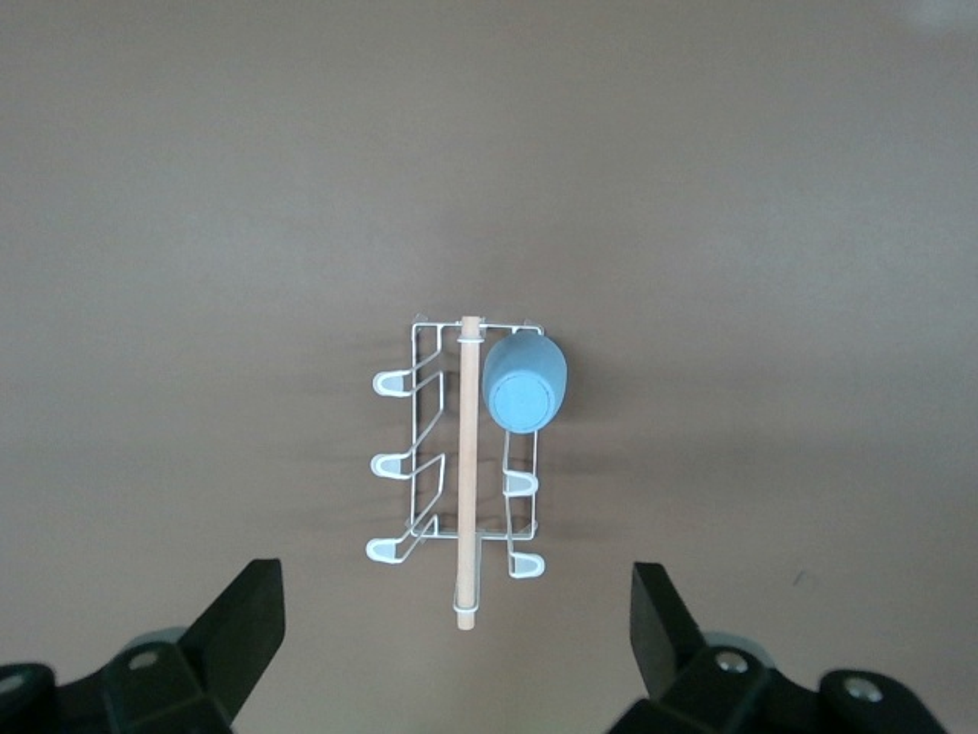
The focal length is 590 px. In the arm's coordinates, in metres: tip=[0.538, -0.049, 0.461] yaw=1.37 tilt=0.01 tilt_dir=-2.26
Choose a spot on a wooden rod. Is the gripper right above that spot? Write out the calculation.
Wooden rod: at (469, 337)
Going straight down, the gripper lands at: (489, 396)
Gap right in the image ≈ -0.009 m
Gap up in the image ≈ 0.066 m
Image right, in the arm's axes = (cos(yaw), sin(yaw)) = (cos(1.37), sin(1.37)) = (0.199, 0.980)
Image up, in the arm's axes = (-sin(yaw), cos(yaw)) = (-0.980, 0.199)
Move = gap right · image right + gap up · image up = -0.009 · (0.199, 0.980) + 0.066 · (-0.980, 0.199) = (-0.066, 0.004) m
Goal = tip + move = (0.538, -0.049) + (-0.066, 0.004) = (0.472, -0.045) m
Length of the move = √((-0.066)² + 0.004²) = 0.066 m
Lined up (within 0.02 m)? 0.066 ≥ 0.02, so no
